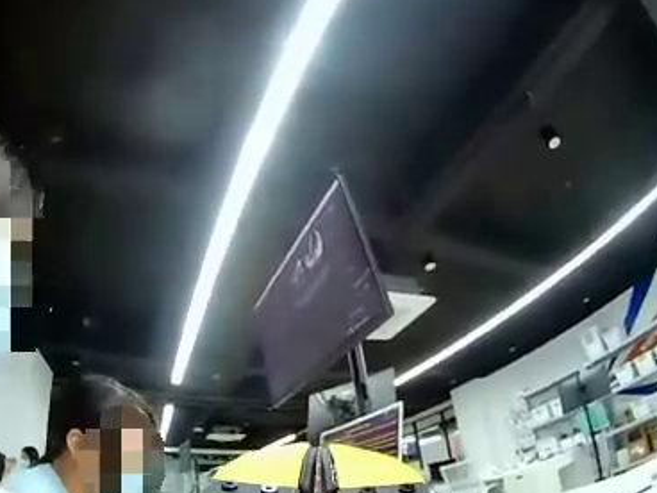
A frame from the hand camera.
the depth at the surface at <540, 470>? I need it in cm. ~252.2 cm.
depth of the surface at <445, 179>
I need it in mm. ~2565 mm.
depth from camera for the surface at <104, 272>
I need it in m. ~2.883 m.
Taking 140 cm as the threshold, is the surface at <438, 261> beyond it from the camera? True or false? True.
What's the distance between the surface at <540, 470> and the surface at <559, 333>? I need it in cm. ~277.0 cm.
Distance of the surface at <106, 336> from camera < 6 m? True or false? True.
